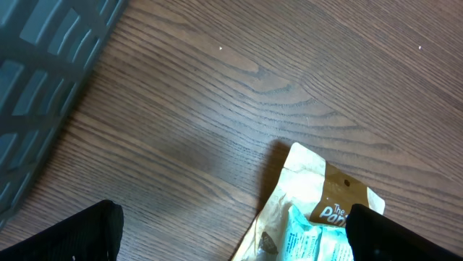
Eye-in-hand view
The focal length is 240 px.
When a scanner sweeps this picture from top to bottom, does it reach the snack pouch @ (314, 188) earlier than the green packet @ (314, 242)?
=> yes
If this photo were rotated 90 degrees counterclockwise, would the snack pouch @ (314, 188) end up nearer the bottom or top?
=> top
Going by the picture, should the snack pouch @ (314, 188) be shifted right or left to make it more off-centre?
=> right
Seen from the wrist camera, if a straight sideways move brings the gripper against the green packet @ (314, 242), which side of the green packet @ (314, 242), right or left, stays untouched?
=> right
